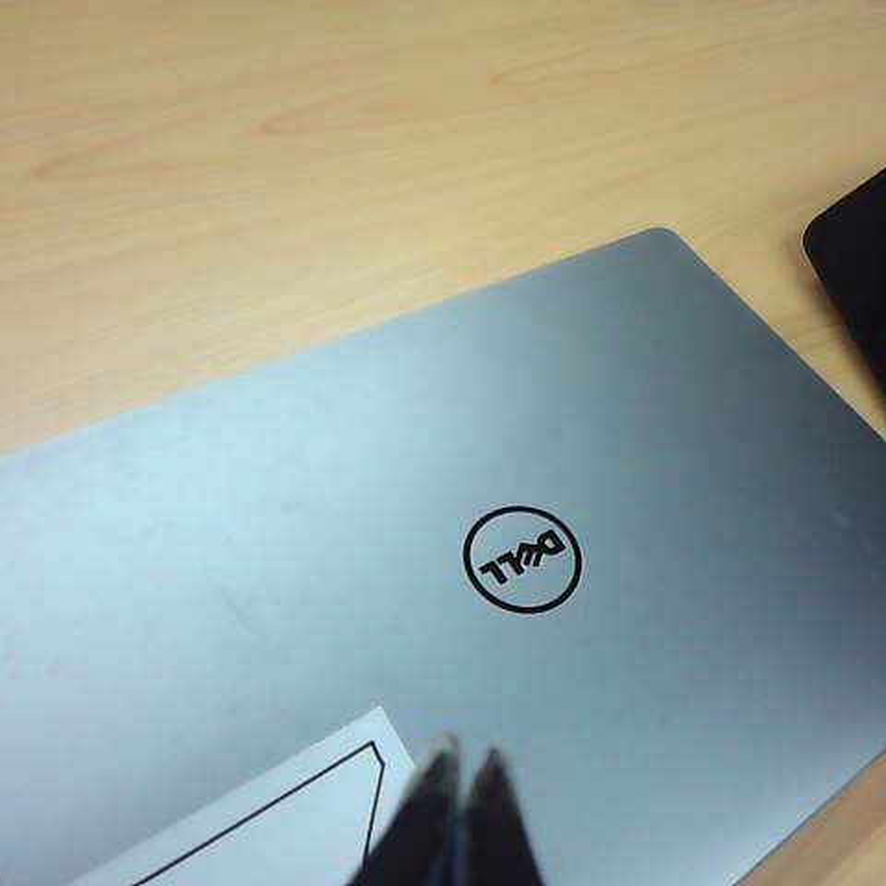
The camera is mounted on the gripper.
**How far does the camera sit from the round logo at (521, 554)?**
28.0 cm

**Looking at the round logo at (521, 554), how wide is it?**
3.9 cm

